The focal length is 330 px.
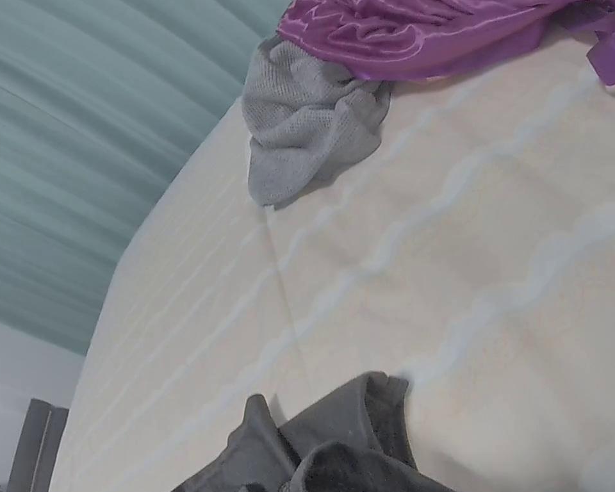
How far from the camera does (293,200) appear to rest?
1.064 feet

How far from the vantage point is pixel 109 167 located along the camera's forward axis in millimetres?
1485

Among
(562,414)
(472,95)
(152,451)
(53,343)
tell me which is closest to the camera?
(562,414)

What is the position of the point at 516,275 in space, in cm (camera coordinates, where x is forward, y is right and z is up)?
(12.9, 8.9, -0.8)

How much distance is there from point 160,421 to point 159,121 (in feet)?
4.731

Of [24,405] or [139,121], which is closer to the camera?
[139,121]

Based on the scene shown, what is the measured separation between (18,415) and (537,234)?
9.095 feet

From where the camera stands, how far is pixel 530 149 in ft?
0.524

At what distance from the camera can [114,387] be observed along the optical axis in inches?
19.45

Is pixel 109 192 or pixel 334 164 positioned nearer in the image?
pixel 334 164

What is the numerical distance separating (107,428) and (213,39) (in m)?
1.414

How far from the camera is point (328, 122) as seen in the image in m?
0.261

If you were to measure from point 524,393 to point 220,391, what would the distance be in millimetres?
215

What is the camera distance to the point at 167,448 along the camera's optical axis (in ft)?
0.837

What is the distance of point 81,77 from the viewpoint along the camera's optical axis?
4.036ft

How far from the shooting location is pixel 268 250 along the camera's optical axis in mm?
306

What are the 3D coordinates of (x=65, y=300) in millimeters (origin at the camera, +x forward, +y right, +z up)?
(1856, -1581, -271)

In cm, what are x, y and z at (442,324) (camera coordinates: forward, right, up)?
(14.1, 6.1, -3.3)

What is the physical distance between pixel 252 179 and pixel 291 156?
71 mm

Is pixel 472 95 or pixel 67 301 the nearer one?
pixel 472 95

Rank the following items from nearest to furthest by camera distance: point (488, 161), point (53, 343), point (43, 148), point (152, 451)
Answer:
point (488, 161)
point (152, 451)
point (43, 148)
point (53, 343)

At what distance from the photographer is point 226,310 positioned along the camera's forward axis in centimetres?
30.8

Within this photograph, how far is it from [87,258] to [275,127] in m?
1.906
